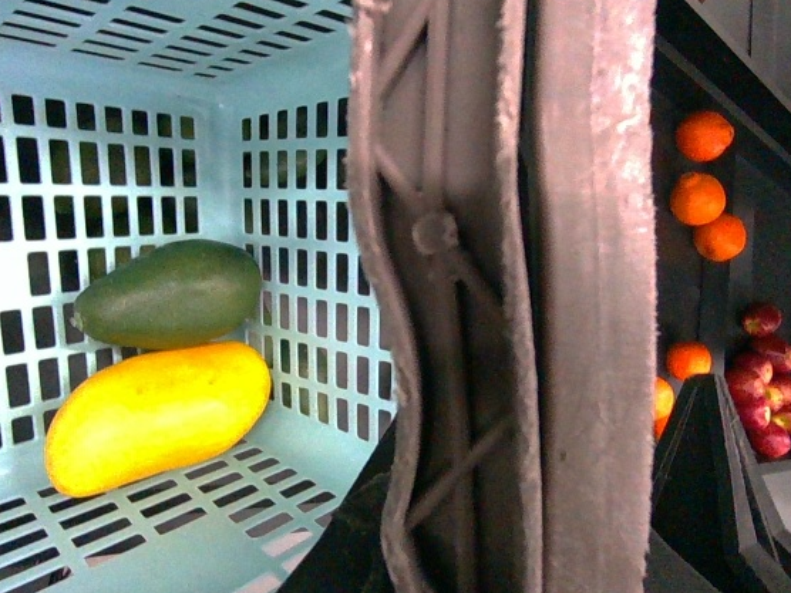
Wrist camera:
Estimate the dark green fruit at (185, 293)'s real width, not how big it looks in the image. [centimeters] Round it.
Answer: 5 cm
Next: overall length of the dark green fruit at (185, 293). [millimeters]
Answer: 93 mm
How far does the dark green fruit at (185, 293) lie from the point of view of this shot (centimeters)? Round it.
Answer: 28 cm
